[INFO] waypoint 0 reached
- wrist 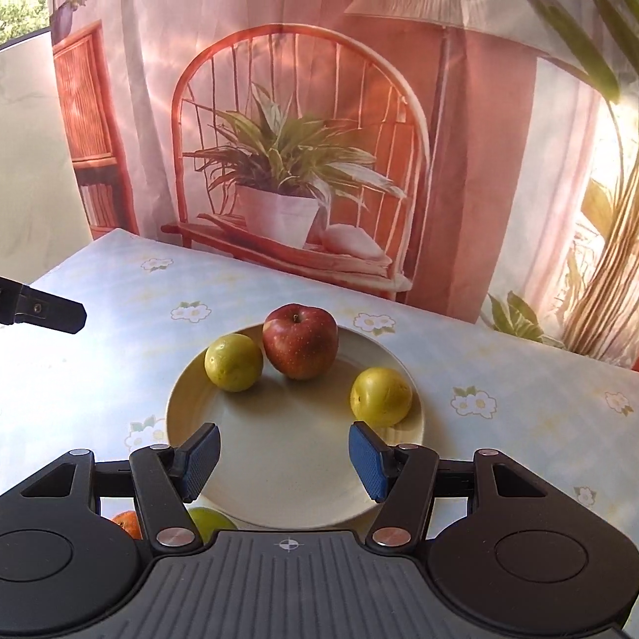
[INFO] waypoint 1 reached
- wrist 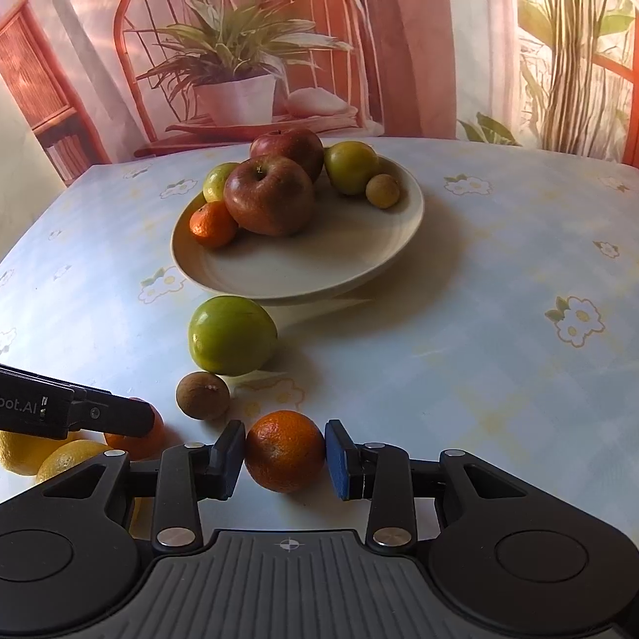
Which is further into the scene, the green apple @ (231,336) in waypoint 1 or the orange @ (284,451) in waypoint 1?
The farther one is the green apple.
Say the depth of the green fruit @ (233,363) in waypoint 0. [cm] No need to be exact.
It's about 29 cm away.
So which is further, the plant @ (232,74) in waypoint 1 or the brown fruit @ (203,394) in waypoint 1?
It's the plant.
